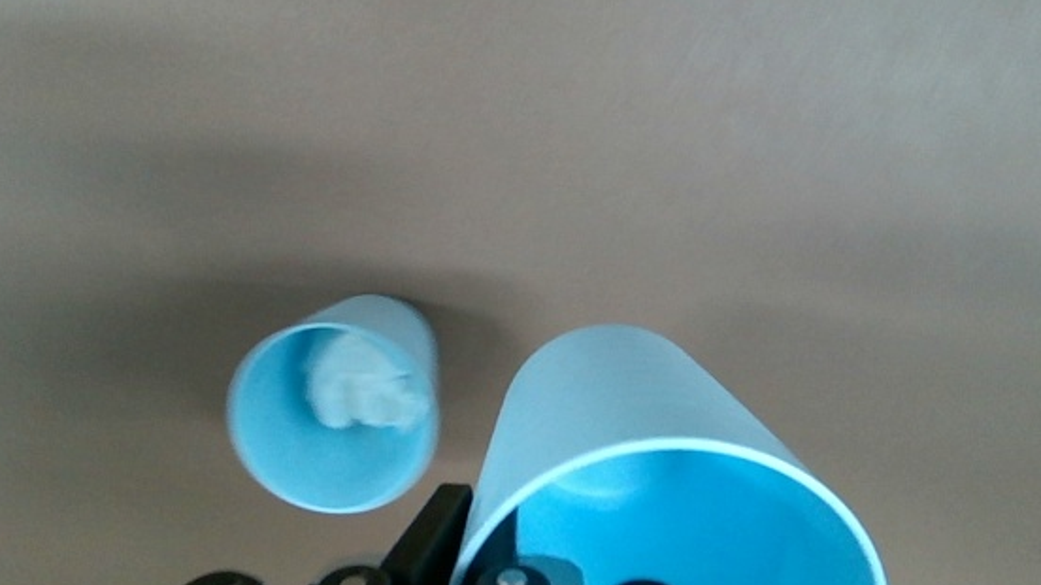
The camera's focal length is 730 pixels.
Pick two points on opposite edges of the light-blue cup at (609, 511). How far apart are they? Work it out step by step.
Real size ~ 6.6 cm
Opposite edges: (472, 514), (847, 508)
Size in pixels = sqrt((847 - 472)**2 + (514 - 508)**2) = 375 px
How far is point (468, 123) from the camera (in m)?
0.325
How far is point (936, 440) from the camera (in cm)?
35.3
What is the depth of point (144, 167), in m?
0.330
